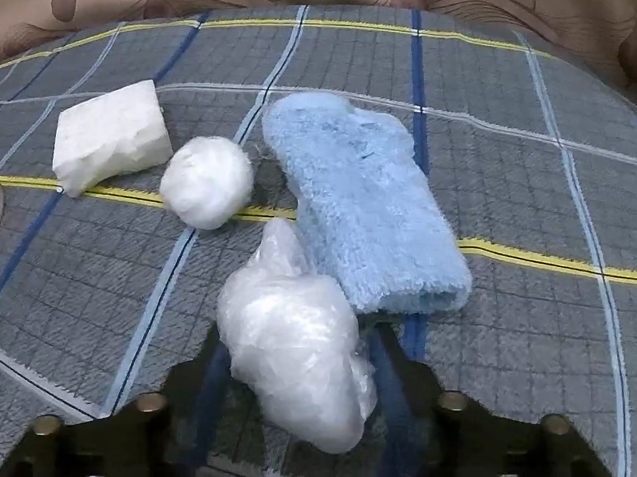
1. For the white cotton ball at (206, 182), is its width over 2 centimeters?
yes
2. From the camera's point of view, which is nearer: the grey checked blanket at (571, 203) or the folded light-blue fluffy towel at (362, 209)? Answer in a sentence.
Looking at the grey checked blanket at (571, 203) and the folded light-blue fluffy towel at (362, 209), the camera sits closer to the folded light-blue fluffy towel.
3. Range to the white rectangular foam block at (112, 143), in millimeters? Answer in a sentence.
Relative to the camera, the white rectangular foam block at (112, 143) sits at a depth of 177 millimeters.
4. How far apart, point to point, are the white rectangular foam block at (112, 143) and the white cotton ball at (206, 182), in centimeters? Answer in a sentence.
distance from the white rectangular foam block at (112, 143) to the white cotton ball at (206, 182) is roughly 7.4 centimeters
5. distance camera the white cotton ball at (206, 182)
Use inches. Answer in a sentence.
The distance from the camera to the white cotton ball at (206, 182) is 5.9 inches.
